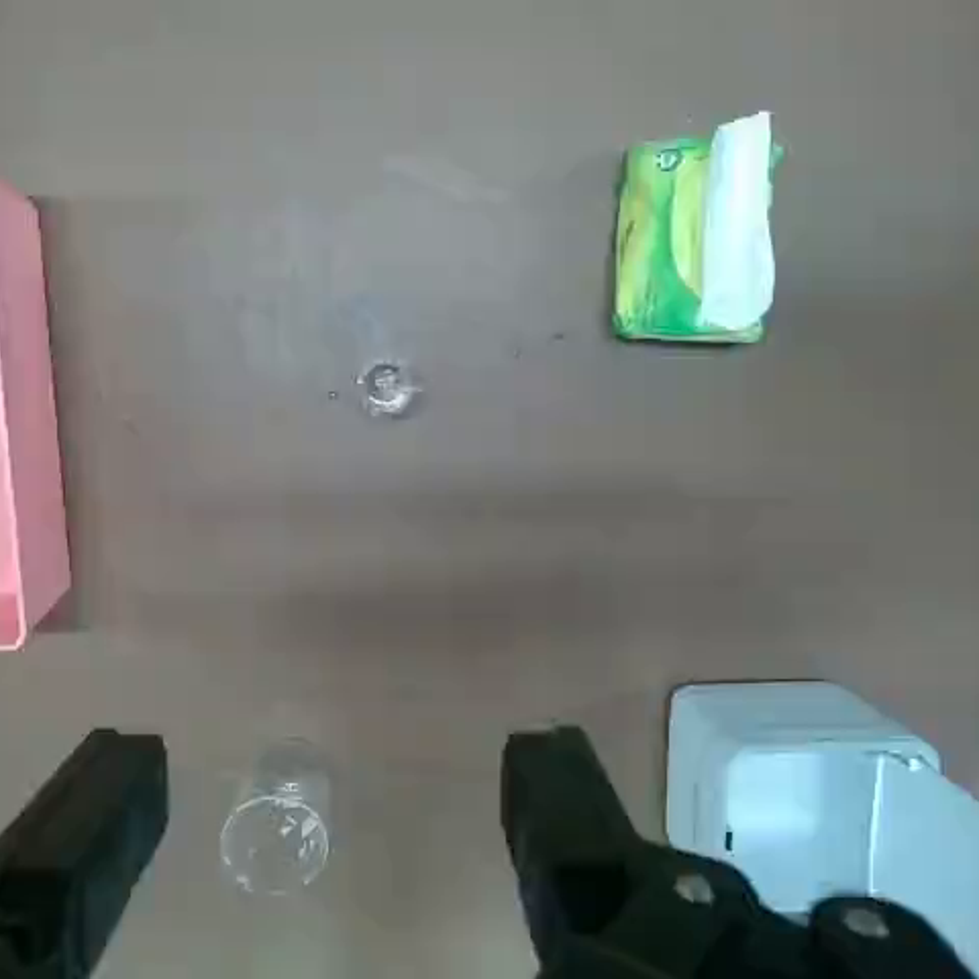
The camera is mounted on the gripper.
A crop window starts centred on the image; to move it farther from the tissue pack, should it slide right or left? left
If only the left half of the picture were blacked out, would the tissue pack be mostly blacked out too? no
